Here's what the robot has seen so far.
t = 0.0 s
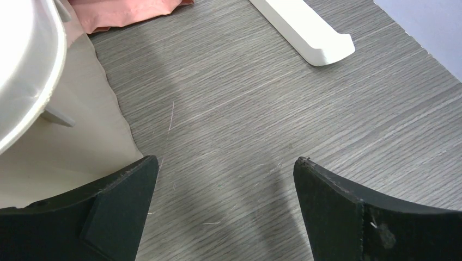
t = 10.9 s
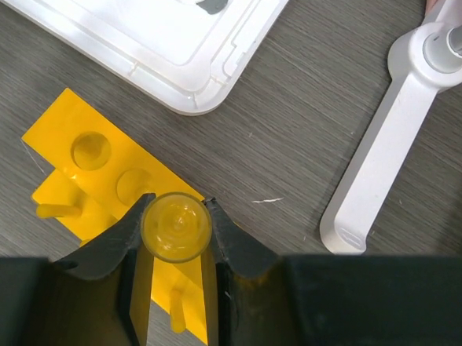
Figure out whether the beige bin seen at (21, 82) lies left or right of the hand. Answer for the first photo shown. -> left
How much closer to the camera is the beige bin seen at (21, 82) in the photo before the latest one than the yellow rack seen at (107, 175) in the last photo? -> 13.2 cm
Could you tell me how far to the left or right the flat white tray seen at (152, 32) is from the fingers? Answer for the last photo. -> left by 2.2 cm
